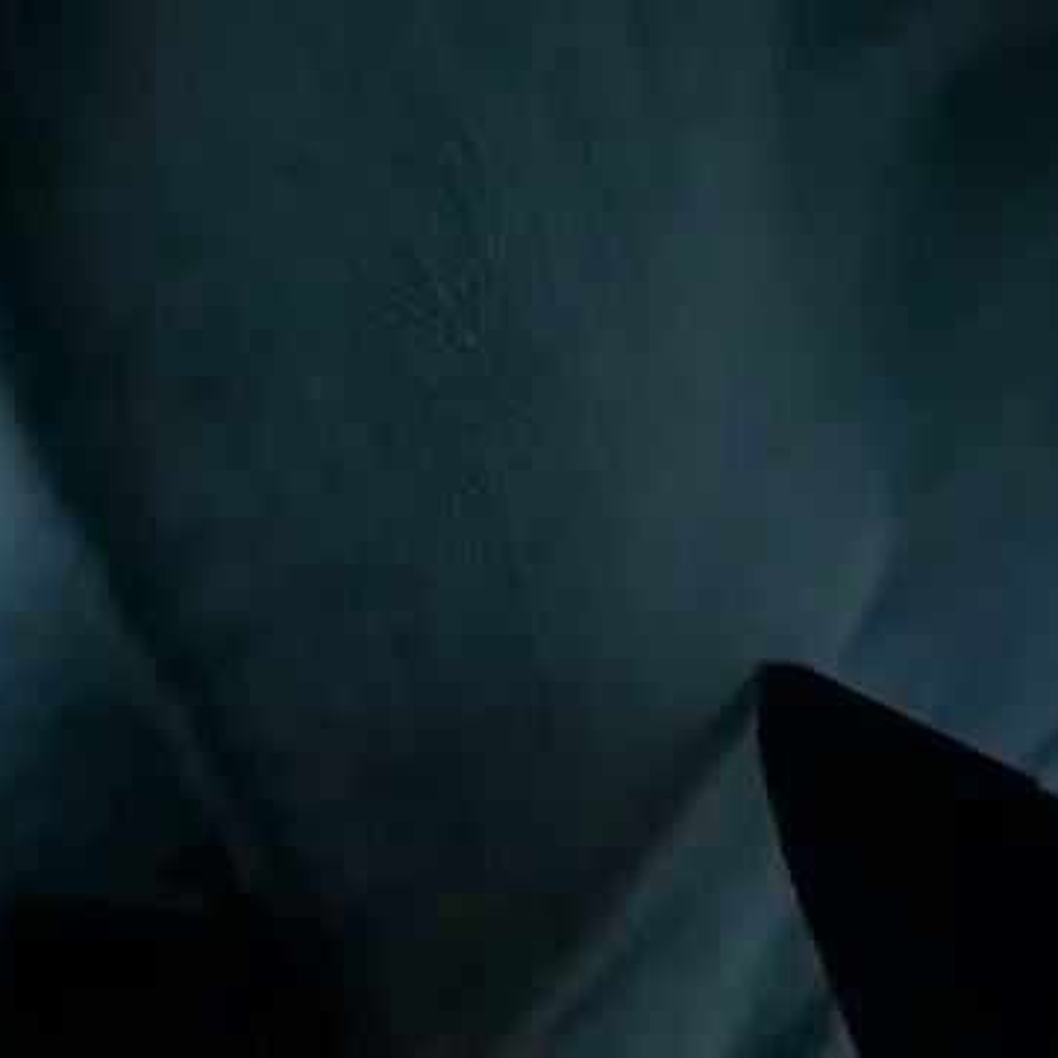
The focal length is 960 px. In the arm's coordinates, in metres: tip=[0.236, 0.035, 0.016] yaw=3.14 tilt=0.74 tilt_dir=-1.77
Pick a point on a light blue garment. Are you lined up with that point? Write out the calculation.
Light blue garment: at (486, 383)
Spot straight below the gripper: (556, 711)
Error right in the picture ≈ -0.011 m
Error up in the picture ≈ 0.041 m
Picture right, in the arm's axes = (cos(yaw), sin(yaw)) = (cos(3.14), sin(3.14)) = (-1.000, 0.002)
Picture up, in the arm's axes = (-sin(yaw), cos(yaw)) = (-0.002, -1.000)
Move = error right × picture right + error up × picture up = -0.011 × (-1.000, 0.002) + 0.041 × (-0.002, -1.000) = (0.011, -0.041) m
Goal = tip + move = (0.236, 0.035) + (0.011, -0.041) = (0.247, -0.006) m
Distance to move = √(0.011² + (-0.041)²) = 0.042 m
Lined up (within 0.02 m)? 0.042 ≥ 0.02, so no
